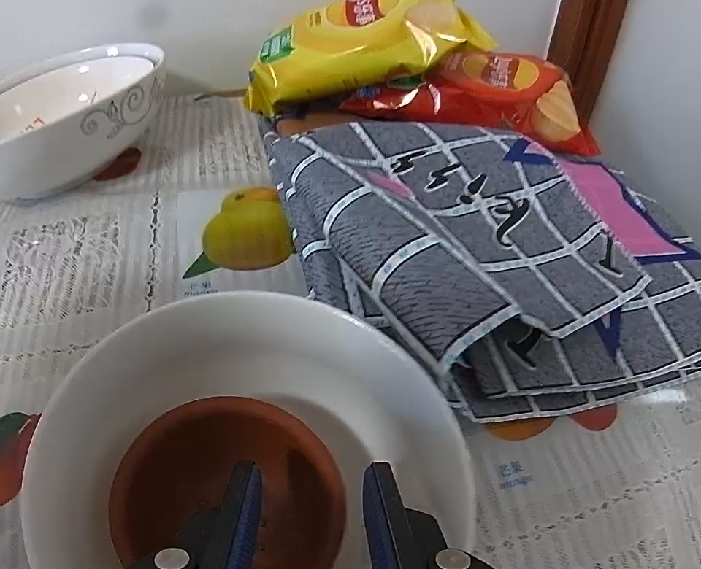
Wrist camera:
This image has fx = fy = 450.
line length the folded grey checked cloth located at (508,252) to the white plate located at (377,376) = 120mm
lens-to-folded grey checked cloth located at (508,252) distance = 218mm
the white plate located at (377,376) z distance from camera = 134mm
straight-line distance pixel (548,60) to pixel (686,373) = 423mm
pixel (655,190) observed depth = 401mm
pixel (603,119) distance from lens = 456mm
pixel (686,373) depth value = 205mm
